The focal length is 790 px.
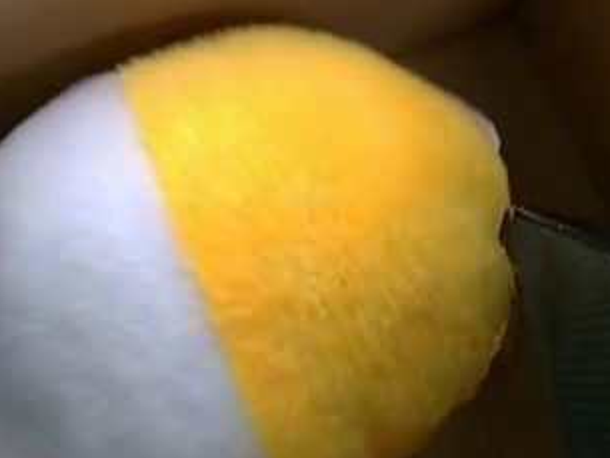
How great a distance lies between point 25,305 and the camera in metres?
0.086

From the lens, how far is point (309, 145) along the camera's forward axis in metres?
0.091

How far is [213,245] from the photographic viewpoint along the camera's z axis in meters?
0.087

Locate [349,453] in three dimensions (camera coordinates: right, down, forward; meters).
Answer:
(0.005, 0.025, 0.093)

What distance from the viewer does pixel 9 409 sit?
3.38 inches

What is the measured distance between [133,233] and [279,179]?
1.7 cm

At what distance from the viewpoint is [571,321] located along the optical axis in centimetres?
8.8

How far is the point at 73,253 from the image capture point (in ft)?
0.285

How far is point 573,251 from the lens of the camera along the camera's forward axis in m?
0.088

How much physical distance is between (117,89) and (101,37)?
12 mm

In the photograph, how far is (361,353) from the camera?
9.1cm

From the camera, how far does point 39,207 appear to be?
89 millimetres

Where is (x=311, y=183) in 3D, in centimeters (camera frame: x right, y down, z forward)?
(0.0, -0.5, 9.0)

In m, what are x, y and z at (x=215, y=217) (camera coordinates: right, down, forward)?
(-0.010, -0.001, 0.087)

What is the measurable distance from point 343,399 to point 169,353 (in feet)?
0.066

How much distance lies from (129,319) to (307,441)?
0.078 feet

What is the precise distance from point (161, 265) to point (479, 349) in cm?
4.0

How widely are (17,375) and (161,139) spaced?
3.1cm
